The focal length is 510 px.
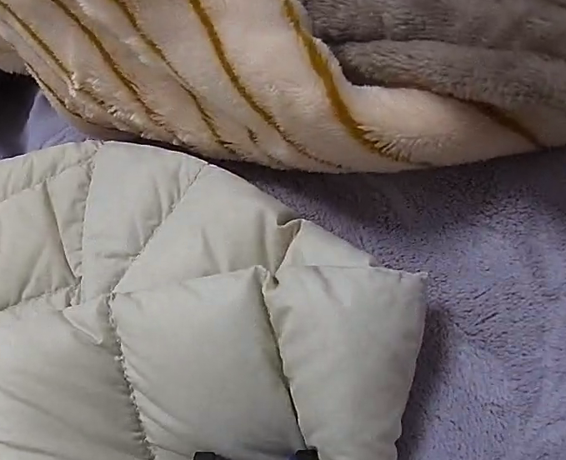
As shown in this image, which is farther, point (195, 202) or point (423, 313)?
point (195, 202)

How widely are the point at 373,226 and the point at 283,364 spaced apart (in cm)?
5.0

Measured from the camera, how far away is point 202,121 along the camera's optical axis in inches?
5.83

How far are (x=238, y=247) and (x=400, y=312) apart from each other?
45 mm

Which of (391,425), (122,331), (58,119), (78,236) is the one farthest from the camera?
(58,119)

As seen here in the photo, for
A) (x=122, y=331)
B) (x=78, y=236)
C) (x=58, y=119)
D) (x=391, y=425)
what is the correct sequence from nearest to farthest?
(x=391, y=425)
(x=122, y=331)
(x=78, y=236)
(x=58, y=119)

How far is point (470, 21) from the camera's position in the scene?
3.82 inches

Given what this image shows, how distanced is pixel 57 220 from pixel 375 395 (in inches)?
4.55

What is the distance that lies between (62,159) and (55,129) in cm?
6.8

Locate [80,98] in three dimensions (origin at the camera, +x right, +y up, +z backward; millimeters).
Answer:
(-66, 47, -160)

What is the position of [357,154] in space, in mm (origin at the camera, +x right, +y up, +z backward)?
(17, 18, -117)

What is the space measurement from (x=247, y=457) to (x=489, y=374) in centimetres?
6.0

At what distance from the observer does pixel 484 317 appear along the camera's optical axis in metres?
0.117

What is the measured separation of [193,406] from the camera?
11.0cm

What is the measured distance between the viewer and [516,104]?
95 mm

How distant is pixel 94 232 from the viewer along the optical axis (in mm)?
149

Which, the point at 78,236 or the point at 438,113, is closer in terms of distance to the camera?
the point at 438,113

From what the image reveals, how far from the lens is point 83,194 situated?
160mm

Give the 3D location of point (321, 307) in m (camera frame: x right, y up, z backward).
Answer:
(0.008, -0.016, -0.107)

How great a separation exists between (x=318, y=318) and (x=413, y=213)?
4.7cm

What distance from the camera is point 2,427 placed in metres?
0.121

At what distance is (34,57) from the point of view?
156mm

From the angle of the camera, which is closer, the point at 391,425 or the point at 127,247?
the point at 391,425
